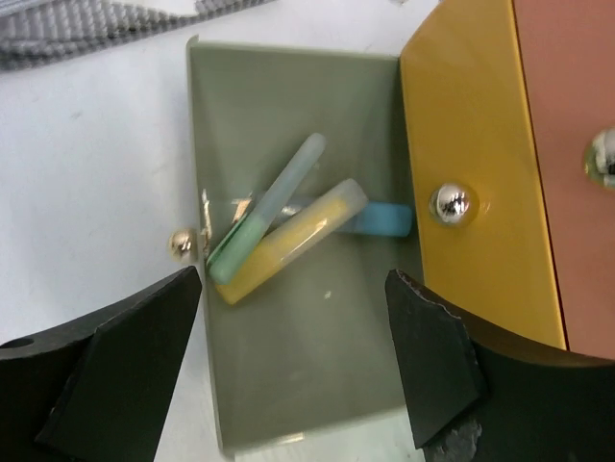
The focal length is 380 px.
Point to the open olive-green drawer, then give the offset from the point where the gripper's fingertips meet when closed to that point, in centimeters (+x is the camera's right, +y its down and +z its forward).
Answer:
(288, 385), offset (-0.5, 7.2, 7.5)

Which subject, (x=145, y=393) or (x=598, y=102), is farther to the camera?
(x=598, y=102)

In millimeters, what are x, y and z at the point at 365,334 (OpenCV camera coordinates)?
(40, 68, 263)

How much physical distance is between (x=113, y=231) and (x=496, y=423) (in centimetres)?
25.3

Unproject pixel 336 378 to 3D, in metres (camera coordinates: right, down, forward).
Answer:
(0.018, 0.087, 0.231)

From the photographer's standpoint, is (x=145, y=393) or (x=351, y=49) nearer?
(x=145, y=393)

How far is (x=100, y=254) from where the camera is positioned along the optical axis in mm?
250

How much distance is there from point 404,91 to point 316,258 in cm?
12.7

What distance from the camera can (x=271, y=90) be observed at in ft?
0.791

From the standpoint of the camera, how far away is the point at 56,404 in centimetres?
6.7

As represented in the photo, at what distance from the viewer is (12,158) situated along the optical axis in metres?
0.241

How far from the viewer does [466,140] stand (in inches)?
7.16

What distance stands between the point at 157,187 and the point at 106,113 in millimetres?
63

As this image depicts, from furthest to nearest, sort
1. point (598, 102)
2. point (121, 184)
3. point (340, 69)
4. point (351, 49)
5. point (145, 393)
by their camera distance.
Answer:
1. point (351, 49)
2. point (121, 184)
3. point (340, 69)
4. point (598, 102)
5. point (145, 393)

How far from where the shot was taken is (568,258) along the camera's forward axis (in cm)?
13.8

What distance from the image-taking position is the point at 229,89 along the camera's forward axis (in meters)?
0.231

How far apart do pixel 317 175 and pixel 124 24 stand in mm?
176

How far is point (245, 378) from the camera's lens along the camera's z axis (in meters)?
0.219
